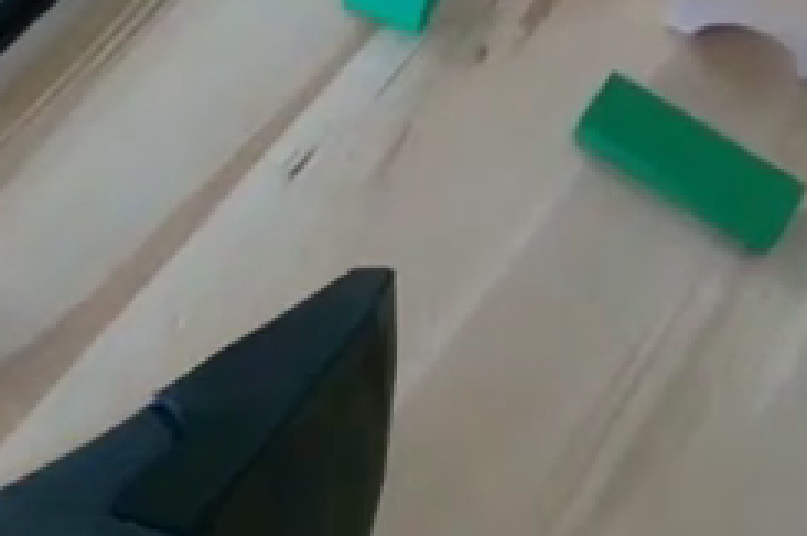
In top-left-origin pixel coordinates, would checking whether the y of the wood arch at (762, 4) exceeds the y of the green bar at (682, 157) return true? -> no
If a pan meant to centre the green bar at (682, 157) went the wrong way, which edge of the view would the green bar at (682, 157) drift toward, right or left? -> right
